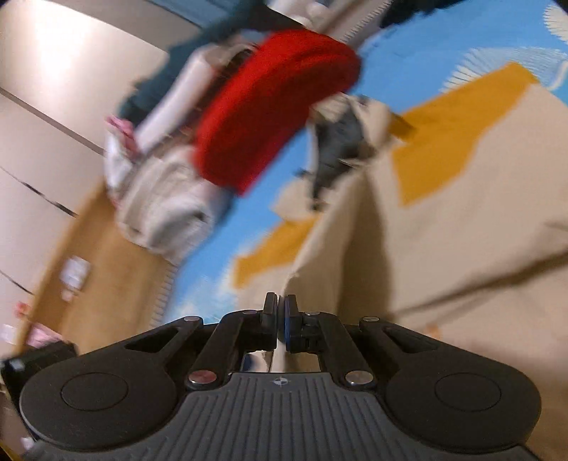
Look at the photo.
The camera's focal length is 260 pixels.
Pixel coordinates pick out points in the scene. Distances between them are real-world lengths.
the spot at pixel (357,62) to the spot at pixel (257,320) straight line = 29.0 inches
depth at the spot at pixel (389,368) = 2.5 inches
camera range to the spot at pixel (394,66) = 18.6 inches
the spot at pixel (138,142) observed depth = 36.3 inches
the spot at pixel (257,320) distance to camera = 4.0 inches
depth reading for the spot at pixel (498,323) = 5.8 inches
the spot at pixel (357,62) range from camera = 23.0 inches
